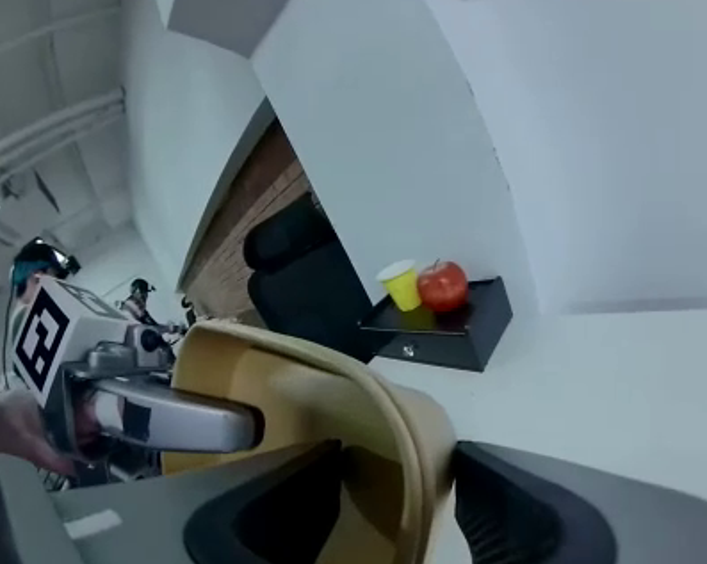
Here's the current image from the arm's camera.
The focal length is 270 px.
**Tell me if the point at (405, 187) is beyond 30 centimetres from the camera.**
yep

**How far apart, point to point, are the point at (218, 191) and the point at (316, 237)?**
73.4 centimetres

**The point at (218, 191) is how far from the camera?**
126.1 centimetres

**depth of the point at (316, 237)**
86.7 centimetres

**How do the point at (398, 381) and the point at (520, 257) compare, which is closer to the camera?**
the point at (520, 257)

